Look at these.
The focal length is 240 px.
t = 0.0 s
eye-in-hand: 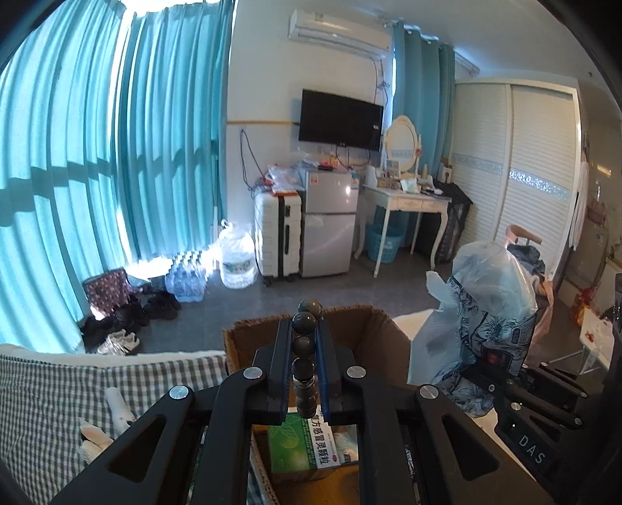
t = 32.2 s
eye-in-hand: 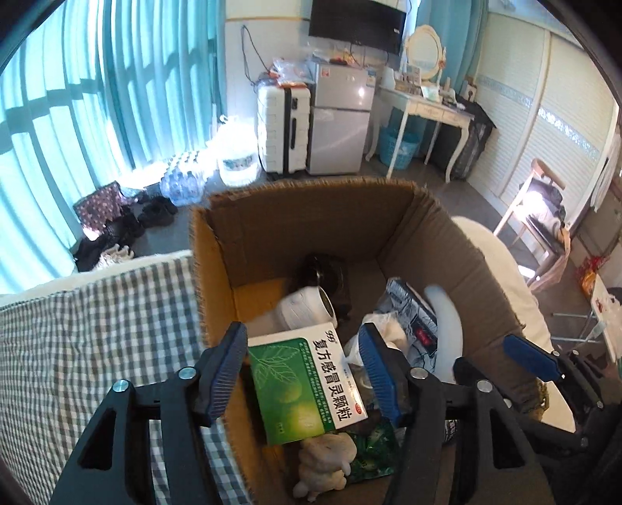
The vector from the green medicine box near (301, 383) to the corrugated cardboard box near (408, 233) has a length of 0.2 m.
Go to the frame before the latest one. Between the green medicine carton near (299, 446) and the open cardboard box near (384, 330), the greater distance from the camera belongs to the open cardboard box.
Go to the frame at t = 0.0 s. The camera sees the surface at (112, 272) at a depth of 1.3 m.
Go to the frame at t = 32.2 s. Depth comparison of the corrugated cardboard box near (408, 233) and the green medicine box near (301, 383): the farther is the corrugated cardboard box.
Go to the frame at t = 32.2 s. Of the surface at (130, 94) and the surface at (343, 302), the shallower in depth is the surface at (343, 302).
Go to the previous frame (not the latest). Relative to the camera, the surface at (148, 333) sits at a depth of 1.2 m.
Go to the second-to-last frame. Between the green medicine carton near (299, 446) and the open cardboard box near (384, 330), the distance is 0.2 m.
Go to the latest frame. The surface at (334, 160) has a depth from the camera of 1.5 m.
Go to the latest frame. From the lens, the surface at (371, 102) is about 1.2 m away.
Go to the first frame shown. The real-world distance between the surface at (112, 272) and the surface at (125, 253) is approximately 0.4 m.
